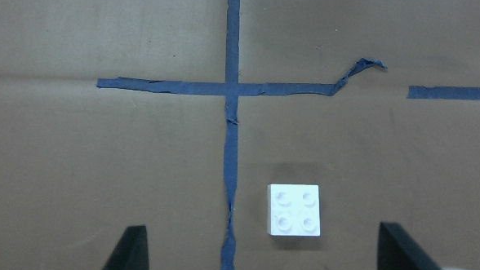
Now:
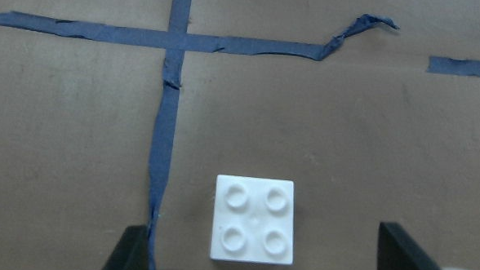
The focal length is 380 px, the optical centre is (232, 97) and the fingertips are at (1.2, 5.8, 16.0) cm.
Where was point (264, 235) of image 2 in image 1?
[302, 220]
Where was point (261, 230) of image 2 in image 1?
[300, 217]
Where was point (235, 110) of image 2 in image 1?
[276, 136]
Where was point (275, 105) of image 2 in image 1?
[302, 131]
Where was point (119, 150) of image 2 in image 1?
[203, 169]
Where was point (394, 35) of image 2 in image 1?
[384, 72]
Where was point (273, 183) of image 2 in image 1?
[306, 187]
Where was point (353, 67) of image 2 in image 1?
[355, 99]
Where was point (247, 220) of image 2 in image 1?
[291, 212]
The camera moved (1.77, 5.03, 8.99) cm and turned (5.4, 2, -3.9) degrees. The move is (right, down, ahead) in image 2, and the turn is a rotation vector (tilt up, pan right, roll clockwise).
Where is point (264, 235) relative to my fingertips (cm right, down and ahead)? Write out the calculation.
In image 1: (302, 220)
Lens distortion: small
Without the rotation = (302, 220) rotated by (-5.4, -2, 3.9) degrees = (281, 264)
Shift in y = 264 - 235 = 29 px
Pixels from centre = 264 - 97 = 167 px
Depth = (focal length × move down - pixels from centre × move ahead) / shift = (380 × 5.03 - 167 × 8.99) / 29 = (1911.4 - 1501.33) / 29 = 410.07 / 29 = 14.1 cm
Right of the camera = (x - centre x) × depth / focal length = (264 - 232) × 14.1 / 380 = 1.2 cm
Down from the camera = (y - centre y) × depth / focal length = (235 - 97) × 14.1 / 380 = 5.1 cm
Offset = (right, down, depth) - fingertips = (1.2, 5.1, 14.1) - (1.2, 5.8, 16.0) = (0.0, -0.7, -1.9) cm
Would closing now pinch that exact spot? yes
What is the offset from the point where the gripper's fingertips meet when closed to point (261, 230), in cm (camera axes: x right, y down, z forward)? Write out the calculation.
In image 1: (300, 217)
Lens distortion: small
Without the rotation = (300, 217) rotated by (-5.4, -2, 3.9) degrees = (279, 261)
Shift in y = 261 - 230 = 31 px
Pixels from centre = 261 - 97 = 164 px
Depth = (focal length × move down - pixels from centre × move ahead) / shift = (380 × 5.03 - 164 × 8.99) / 31 = (1911.4 - 1474.36) / 31 = 437.04 / 31 = 14.1 cm
Right of the camera = (x - centre x) × depth / focal length = (261 - 232) × 14.1 / 380 = 1.1 cm
Down from the camera = (y - centre y) × depth / focal length = (230 - 97) × 14.1 / 380 = 4.9 cm
Offset = (right, down, depth) - fingertips = (1.1, 4.9, 14.1) - (1.2, 5.8, 16.0) = (-0.1, -0.9, -1.9) cm
Would closing now pinch that exact spot? yes
